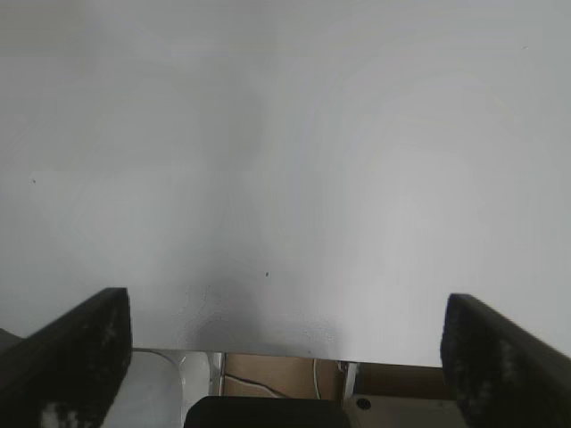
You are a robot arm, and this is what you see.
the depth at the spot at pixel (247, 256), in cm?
27.4 cm

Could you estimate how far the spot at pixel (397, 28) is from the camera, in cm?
25.8 cm

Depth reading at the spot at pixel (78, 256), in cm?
26.9 cm

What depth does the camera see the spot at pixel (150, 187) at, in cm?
26.5 cm

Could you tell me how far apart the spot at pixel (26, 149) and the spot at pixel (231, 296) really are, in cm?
14.3 cm

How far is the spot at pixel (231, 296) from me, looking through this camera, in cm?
27.8 cm

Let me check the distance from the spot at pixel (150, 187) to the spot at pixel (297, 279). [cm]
10.3 cm

